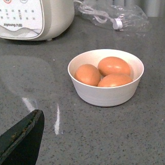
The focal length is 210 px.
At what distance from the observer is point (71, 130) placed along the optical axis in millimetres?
281

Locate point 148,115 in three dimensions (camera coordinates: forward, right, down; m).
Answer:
(0.293, 0.095, 0.047)

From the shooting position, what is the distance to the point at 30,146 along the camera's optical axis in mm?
91

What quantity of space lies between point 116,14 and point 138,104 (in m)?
0.345

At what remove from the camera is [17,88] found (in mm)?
372

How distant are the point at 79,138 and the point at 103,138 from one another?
0.030 m

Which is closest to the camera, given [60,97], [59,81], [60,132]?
[60,132]

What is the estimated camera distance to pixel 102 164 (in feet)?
0.773

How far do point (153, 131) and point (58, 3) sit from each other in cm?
35.7

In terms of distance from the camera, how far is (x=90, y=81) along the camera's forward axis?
12.24 inches

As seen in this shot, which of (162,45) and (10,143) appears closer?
(10,143)

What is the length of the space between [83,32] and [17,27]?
182 mm

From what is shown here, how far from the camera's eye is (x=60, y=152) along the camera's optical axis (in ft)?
0.833

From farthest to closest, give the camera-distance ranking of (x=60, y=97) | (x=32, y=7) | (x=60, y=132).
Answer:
1. (x=32, y=7)
2. (x=60, y=97)
3. (x=60, y=132)

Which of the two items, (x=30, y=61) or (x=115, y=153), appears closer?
(x=115, y=153)

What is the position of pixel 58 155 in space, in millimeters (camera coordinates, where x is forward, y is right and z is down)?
(251, -28, 85)

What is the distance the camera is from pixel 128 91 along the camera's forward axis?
29.2 centimetres

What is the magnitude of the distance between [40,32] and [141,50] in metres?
0.240

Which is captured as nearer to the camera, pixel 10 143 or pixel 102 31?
pixel 10 143

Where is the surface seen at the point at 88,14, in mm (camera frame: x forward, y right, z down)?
(652, 20, -220)

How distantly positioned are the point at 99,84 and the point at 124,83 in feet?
0.127

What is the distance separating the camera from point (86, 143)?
26.1 cm

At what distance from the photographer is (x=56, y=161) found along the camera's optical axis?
0.245m
